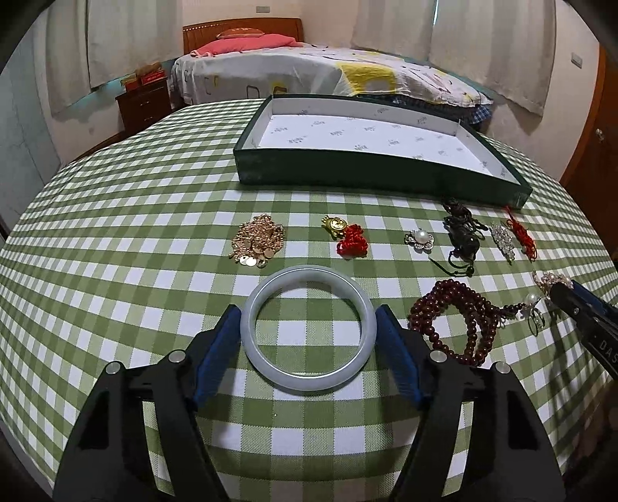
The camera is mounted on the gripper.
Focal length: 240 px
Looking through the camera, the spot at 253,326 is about 0.115 metres away.
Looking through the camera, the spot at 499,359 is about 0.102 metres away.
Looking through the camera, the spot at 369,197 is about 0.195 metres away.
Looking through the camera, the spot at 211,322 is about 0.119 metres away.
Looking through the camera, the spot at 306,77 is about 0.506 metres away.
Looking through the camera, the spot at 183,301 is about 0.125 metres away.
